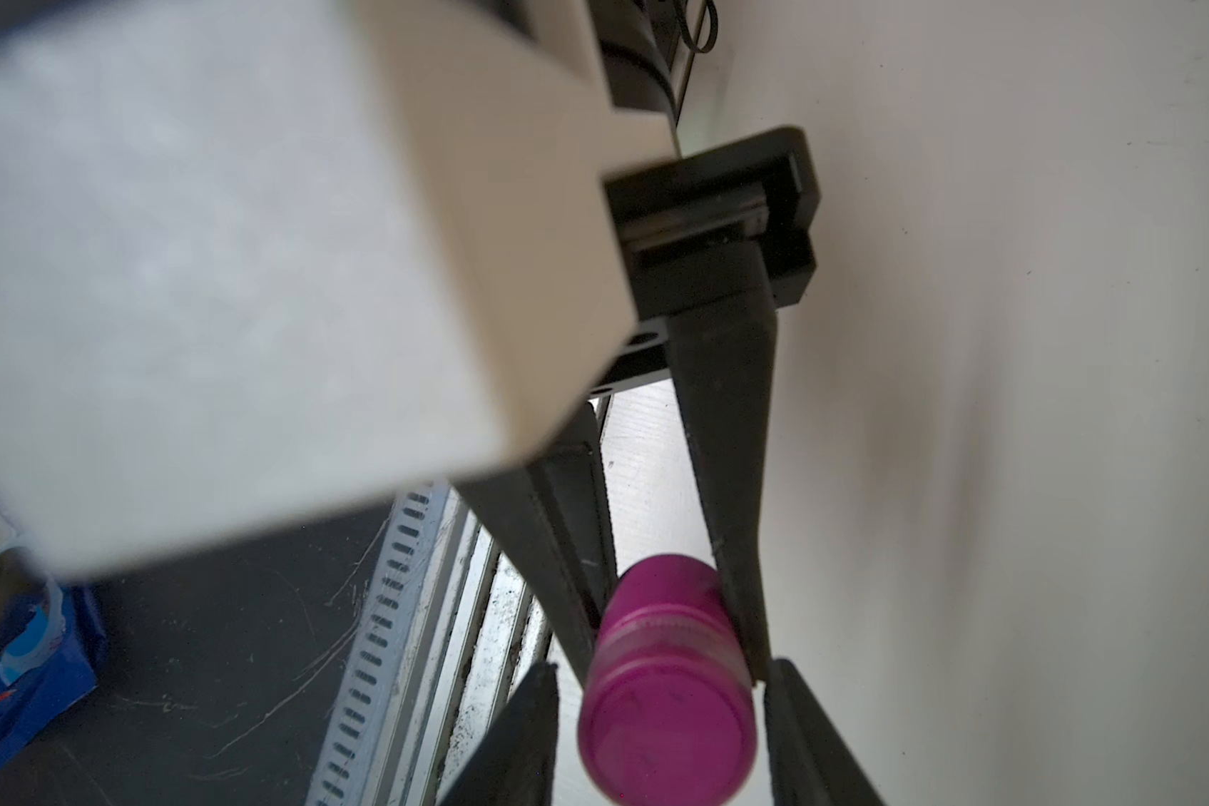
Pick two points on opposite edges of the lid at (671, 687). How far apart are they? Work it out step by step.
Real size ≈ 3.2 cm
Edge pixels: (583, 695), (751, 680)
Size in pixels = sqrt((751 - 583)^2 + (695 - 680)^2) = 169 px
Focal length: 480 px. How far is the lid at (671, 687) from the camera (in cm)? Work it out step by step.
Depth = focal length * real size / size in pixels = 480 * 3.2 / 169 = 9.1 cm
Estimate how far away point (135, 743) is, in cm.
33.8
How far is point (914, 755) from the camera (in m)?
0.230
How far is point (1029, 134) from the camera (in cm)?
26.4
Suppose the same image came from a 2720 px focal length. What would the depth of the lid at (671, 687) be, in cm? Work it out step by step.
Depth = focal length * real size / size in pixels = 2720 * 3.2 / 169 = 51.5 cm
